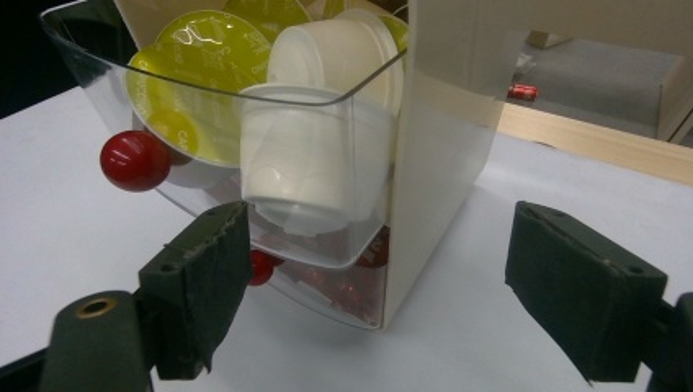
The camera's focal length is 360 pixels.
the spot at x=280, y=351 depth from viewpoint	198 mm
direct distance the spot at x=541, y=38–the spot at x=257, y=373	2354 mm
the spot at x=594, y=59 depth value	1888 mm
